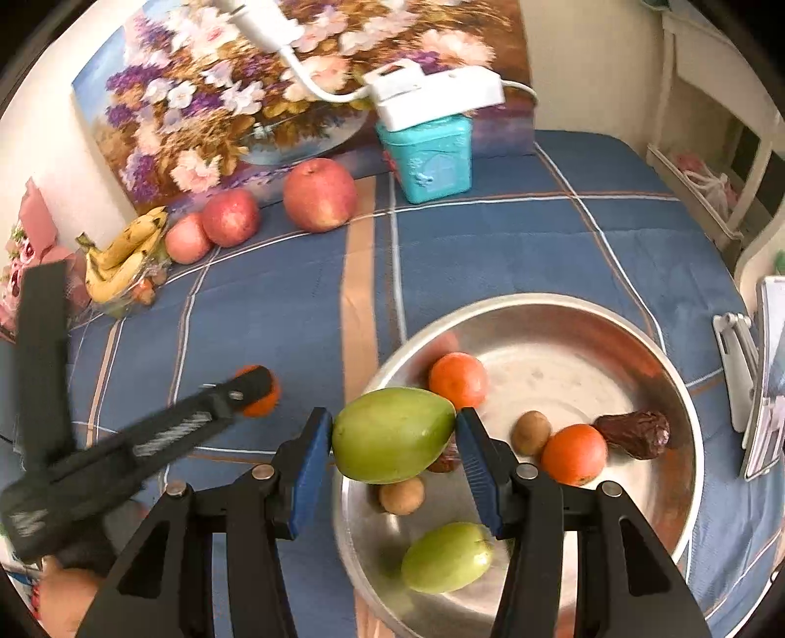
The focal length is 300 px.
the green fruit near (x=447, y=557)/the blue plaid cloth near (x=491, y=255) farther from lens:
the blue plaid cloth
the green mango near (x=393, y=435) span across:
5 cm
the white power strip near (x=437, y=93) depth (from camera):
19 cm
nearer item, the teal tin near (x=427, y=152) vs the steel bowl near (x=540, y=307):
the steel bowl
